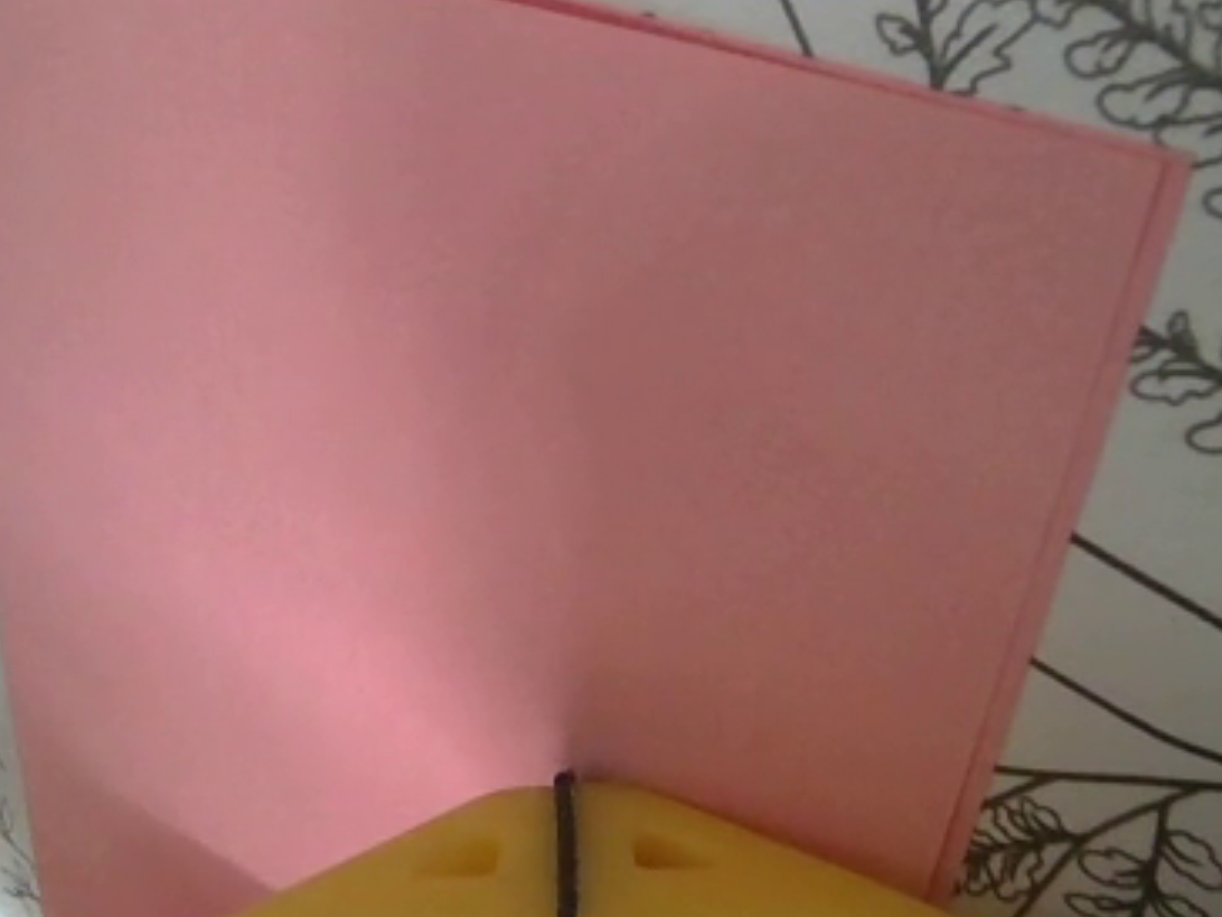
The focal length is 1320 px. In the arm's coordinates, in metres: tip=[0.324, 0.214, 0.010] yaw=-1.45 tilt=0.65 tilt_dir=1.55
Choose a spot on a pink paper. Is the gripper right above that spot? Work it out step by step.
Pink paper: pixel (498, 384)
Spot straight below the gripper: (579, 839)
Gap right in the image ≈ -0.005 m
Gap up in the image ≈ 0.035 m
Image right, in the arm's axes = (cos(yaw), sin(yaw)) = (cos(-1.45), sin(-1.45)) = (0.121, -0.993)
Image up, in the arm's axes = (-sin(yaw), cos(yaw)) = (0.993, 0.121)
Move = gap right × image right + gap up × image up = -0.005 × (0.121, -0.993) + 0.035 × (0.993, 0.121) = (0.034, 0.009) m
Target = tip + move = (0.324, 0.214) + (0.034, 0.009) = (0.358, 0.223) m
Length of the move = √(0.034² + 0.009²) = 0.035 m
Lined up (within 0.02 m)? 0.035 ≥ 0.02, so no
